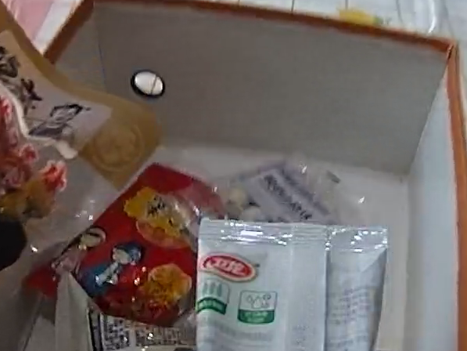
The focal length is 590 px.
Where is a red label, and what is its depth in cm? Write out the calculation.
Location: (225, 265)
Endpoints: (205, 258), (255, 276)
Apparent span = sqrt((255 - 205)^2 + (276 - 258)^2) = 53 px
Real span ≈ 1.5 cm
Depth = focal length * real span / apparent span = 590 * 1.5 / 53 = 16.7 cm
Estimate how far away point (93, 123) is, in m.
0.21
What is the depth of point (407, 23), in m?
0.52
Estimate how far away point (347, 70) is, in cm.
34.4
